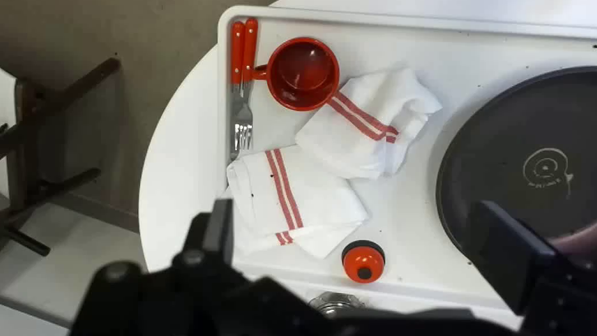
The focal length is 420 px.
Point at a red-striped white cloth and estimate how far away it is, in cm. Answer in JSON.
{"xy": [358, 134], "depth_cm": 57.1}
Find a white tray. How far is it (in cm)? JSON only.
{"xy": [471, 58], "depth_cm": 55.6}
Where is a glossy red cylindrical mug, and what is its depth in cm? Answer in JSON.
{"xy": [299, 72], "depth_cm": 58.8}
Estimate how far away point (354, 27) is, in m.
0.559
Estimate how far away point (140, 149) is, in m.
1.627
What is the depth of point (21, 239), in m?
1.167
